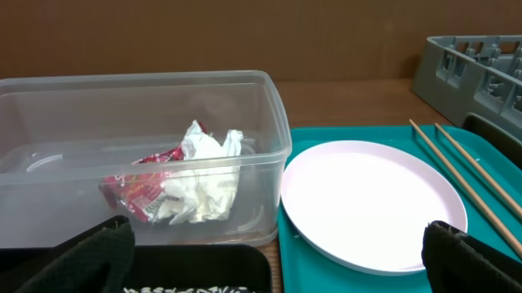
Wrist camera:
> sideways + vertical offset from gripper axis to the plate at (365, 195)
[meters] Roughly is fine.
right: 0.09 metres and down: 0.14 metres
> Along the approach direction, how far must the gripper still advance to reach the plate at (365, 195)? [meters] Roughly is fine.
about 0.20 metres
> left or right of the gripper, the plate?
right
